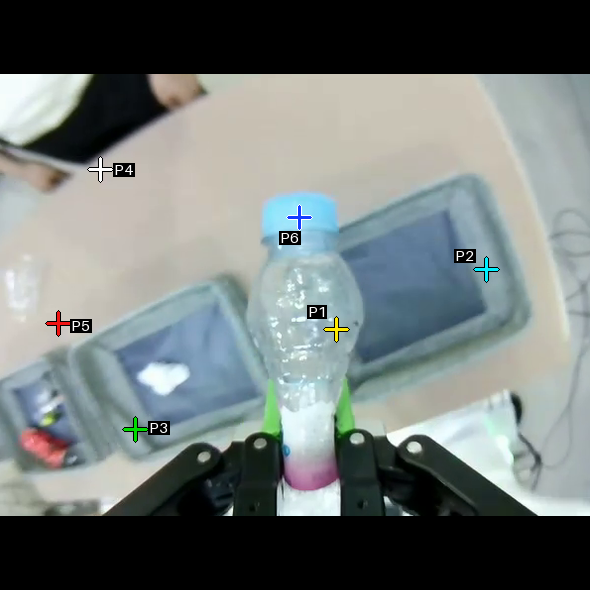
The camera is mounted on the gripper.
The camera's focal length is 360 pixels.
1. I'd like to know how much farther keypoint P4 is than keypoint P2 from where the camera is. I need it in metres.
0.071 m
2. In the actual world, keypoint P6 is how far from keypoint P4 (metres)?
0.569 m
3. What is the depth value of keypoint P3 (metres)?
0.540 m
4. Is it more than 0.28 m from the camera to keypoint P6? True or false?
False
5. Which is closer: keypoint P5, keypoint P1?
Keypoint P1
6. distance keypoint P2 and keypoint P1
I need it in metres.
0.443 m
